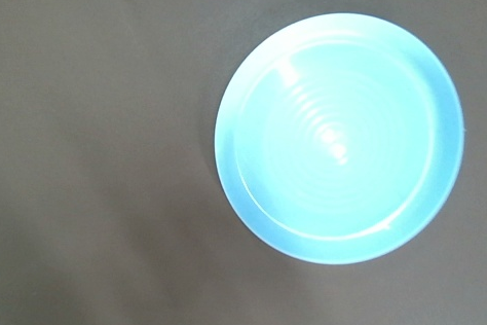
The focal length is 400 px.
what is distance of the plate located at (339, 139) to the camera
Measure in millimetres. 308 mm
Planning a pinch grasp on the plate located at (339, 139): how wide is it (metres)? 0.186 m
